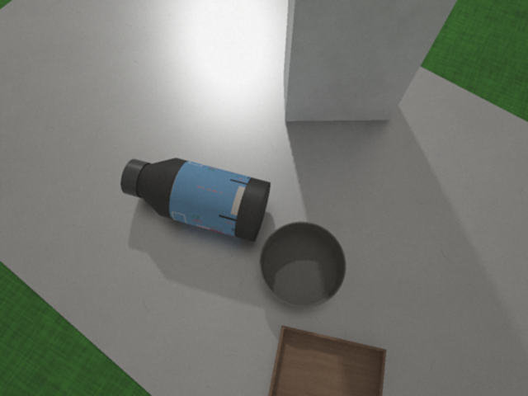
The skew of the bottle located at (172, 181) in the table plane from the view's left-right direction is 16 degrees.
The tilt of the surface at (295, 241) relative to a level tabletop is 0 degrees.
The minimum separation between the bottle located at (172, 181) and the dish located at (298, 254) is 0.3 inches.
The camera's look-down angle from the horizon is 69 degrees.
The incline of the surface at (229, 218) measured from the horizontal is 44 degrees.
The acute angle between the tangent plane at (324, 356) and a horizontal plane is 0 degrees.
